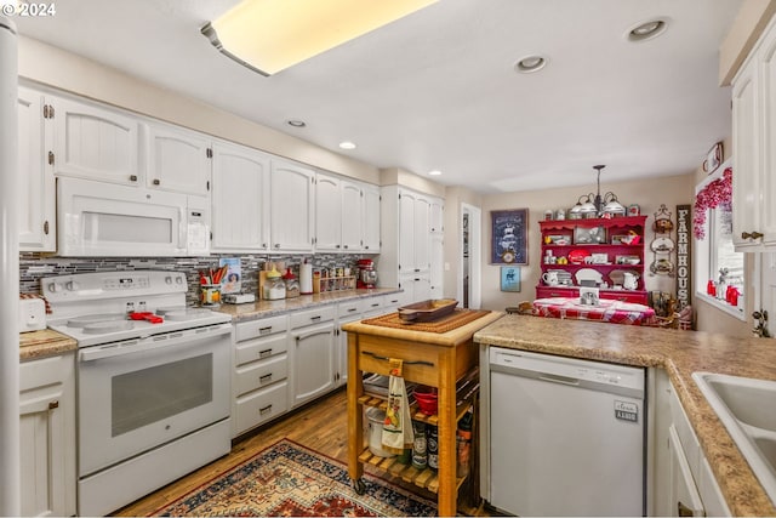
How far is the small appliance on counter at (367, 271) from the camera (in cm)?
422.3
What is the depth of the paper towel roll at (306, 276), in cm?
351.7
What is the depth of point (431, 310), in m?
1.958
